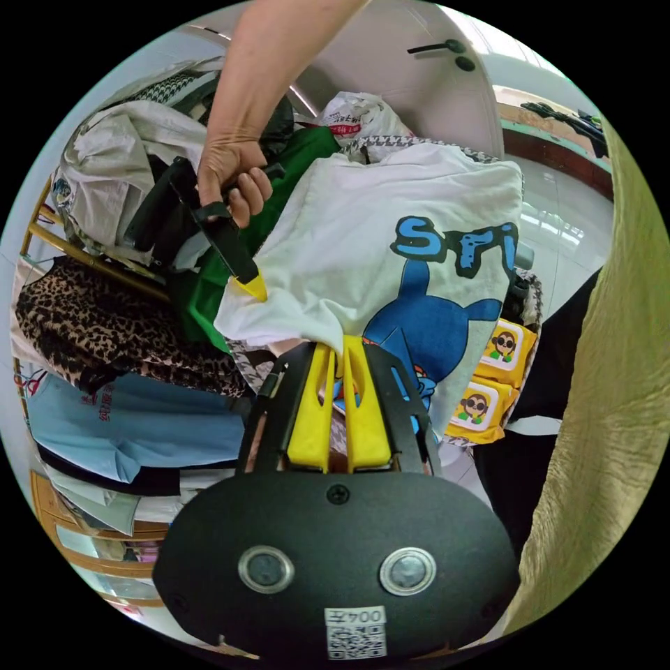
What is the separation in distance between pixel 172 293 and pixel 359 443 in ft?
1.933

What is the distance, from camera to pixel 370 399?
82mm

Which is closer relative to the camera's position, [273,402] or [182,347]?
[273,402]

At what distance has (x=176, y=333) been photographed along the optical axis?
48.0cm

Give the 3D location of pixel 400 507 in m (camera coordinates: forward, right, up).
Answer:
(0.042, 0.018, -0.046)

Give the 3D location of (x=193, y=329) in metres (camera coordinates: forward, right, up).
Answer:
(0.407, -0.350, 0.029)

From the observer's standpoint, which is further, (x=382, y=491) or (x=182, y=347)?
(x=182, y=347)

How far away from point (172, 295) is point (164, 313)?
0.149 meters

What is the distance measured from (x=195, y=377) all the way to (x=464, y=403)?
0.620 meters

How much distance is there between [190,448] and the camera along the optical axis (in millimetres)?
545

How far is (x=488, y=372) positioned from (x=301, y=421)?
364 mm

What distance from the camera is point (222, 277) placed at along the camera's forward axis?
37.8cm

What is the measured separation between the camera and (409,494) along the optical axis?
1.76 inches

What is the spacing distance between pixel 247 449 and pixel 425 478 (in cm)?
6.2

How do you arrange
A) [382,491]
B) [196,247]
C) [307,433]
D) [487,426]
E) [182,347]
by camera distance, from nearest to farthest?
[382,491], [307,433], [487,426], [196,247], [182,347]

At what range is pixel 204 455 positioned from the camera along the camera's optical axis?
0.577m

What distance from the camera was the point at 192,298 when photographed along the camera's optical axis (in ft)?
1.200

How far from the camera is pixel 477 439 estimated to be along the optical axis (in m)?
0.288

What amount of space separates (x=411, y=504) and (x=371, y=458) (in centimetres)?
2.2

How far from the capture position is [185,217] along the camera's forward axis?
29.4 cm

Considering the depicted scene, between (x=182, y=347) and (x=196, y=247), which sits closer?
(x=196, y=247)

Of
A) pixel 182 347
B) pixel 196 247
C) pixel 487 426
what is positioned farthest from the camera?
pixel 182 347

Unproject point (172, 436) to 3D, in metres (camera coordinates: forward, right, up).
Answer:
(0.517, -0.600, -0.347)
